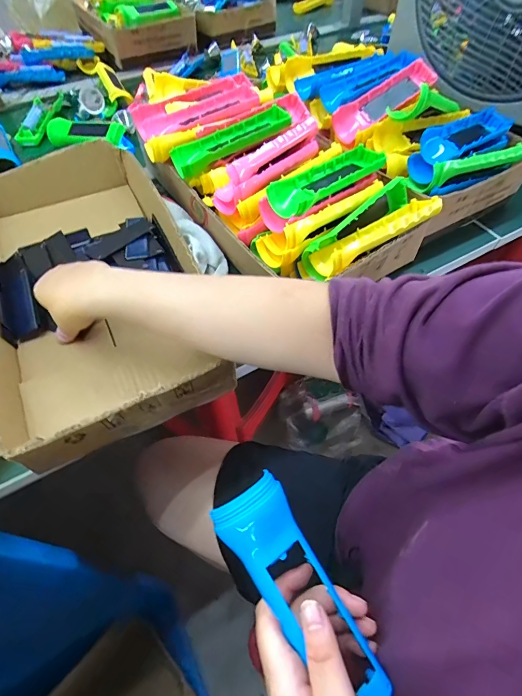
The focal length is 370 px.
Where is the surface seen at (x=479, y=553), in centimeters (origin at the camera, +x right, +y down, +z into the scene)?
(12.3, 11.6, 20.8)

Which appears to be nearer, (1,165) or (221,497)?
(221,497)

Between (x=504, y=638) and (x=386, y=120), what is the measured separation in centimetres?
54.2

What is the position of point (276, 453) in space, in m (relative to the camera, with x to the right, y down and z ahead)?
(0.023, 0.151, 0.527)

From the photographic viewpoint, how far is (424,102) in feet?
1.546

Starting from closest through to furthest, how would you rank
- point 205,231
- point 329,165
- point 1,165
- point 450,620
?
point 450,620, point 329,165, point 205,231, point 1,165

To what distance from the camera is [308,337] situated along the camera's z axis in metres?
0.295

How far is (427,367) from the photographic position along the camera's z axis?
0.748 feet

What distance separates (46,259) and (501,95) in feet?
2.446

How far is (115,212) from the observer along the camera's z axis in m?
0.522

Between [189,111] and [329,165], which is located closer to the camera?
[329,165]

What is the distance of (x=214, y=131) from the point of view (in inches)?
18.83

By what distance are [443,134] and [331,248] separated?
0.231 meters

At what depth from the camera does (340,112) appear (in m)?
0.507

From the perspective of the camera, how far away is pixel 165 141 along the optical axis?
469 mm

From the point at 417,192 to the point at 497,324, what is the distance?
322 mm

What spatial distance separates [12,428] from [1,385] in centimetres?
5.0

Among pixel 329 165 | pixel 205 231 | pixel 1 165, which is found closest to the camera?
pixel 329 165

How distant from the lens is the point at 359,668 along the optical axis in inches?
9.77

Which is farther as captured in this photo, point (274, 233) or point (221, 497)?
point (221, 497)

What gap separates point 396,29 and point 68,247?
0.699m

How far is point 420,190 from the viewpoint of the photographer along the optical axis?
459 millimetres

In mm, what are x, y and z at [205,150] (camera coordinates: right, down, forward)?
(-71, -256, 478)
